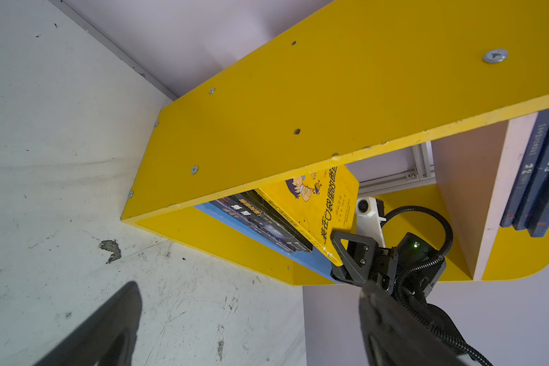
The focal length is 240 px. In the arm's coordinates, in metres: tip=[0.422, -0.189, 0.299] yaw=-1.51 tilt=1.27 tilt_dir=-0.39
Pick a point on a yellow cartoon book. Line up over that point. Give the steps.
Yellow cartoon book: pixel (315, 199)
Where the gripper would land: (10, 314)
Offset right in the picture ~ 0.226 m
Offset up in the picture ~ 0.131 m
Picture right, in the arm's axes = (cos(yaw), sin(yaw)) = (cos(-1.51), sin(-1.51)) = (0.061, -0.998)
Picture up, in the arm's axes = (-sin(yaw), cos(yaw)) = (0.998, 0.061)
Move = offset right * picture right + offset up * picture up = 0.226 * (0.061, -0.998) + 0.131 * (0.998, 0.061) = (0.145, -0.218) m
Target = tip + move = (0.422, -0.189) + (0.145, -0.218) = (0.567, -0.407) m
Length of the move = sqrt(0.145**2 + (-0.218)**2) = 0.262 m
Already lined up (within 0.02 m)? 0.262 >= 0.02, so no
